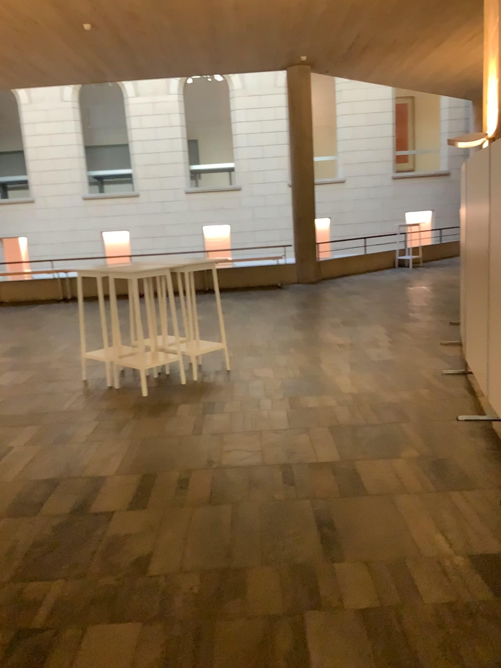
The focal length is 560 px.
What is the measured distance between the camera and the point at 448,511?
2846 millimetres

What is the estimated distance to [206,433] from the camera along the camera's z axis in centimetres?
410

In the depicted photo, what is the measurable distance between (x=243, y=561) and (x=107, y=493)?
108cm

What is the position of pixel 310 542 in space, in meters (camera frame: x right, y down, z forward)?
(0.29, 1.03, 2.65)

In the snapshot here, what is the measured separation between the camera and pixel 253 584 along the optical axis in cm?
238

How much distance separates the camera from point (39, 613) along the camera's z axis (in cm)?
228

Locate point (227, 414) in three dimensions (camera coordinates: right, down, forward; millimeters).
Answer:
(-179, 706, 4457)

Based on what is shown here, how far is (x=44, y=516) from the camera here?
3043 mm

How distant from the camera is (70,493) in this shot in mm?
3289

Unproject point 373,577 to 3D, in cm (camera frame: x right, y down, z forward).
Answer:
(53, 107, 237)

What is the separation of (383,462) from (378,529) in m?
0.77

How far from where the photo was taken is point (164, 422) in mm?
4359

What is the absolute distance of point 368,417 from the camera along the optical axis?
4.21 metres

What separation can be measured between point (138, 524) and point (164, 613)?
2.35 ft

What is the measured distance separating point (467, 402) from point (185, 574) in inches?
109

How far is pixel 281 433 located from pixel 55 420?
74.8 inches

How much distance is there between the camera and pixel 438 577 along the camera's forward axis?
2350mm
